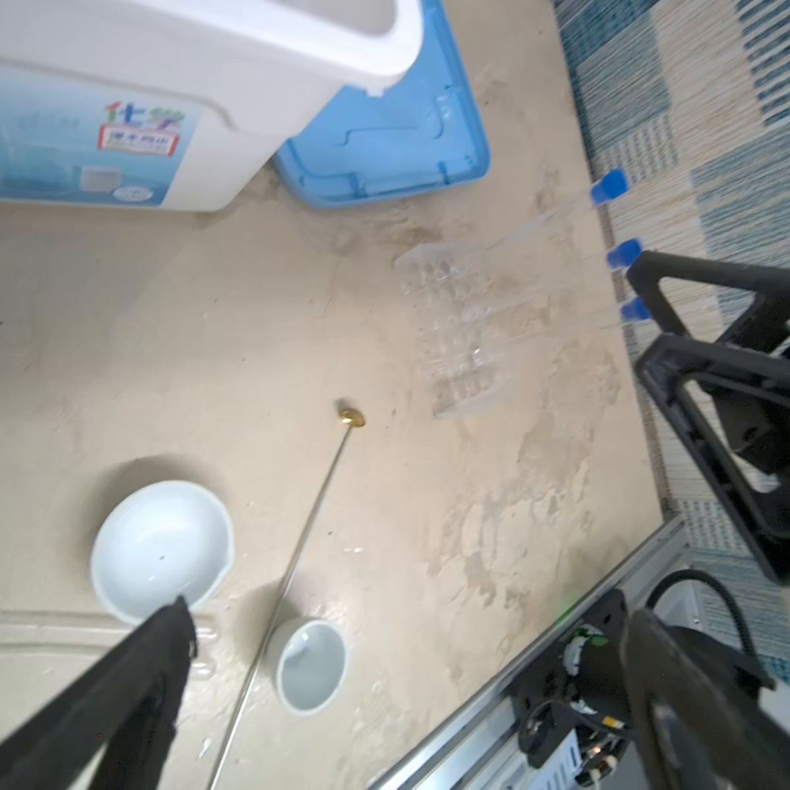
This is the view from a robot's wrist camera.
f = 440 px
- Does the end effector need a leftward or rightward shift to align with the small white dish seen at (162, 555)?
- Left.
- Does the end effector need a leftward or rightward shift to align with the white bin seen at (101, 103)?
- Left.
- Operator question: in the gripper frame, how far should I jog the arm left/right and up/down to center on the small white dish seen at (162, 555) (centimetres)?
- Left by 13.3 centimetres / down by 10.3 centimetres.
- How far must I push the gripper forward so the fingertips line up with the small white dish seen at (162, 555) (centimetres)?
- About 11.9 centimetres.
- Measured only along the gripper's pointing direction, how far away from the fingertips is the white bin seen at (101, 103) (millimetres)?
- About 126 millimetres.
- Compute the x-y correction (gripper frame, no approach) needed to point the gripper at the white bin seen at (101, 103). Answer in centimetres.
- Left by 10.9 centimetres / up by 10.0 centimetres.
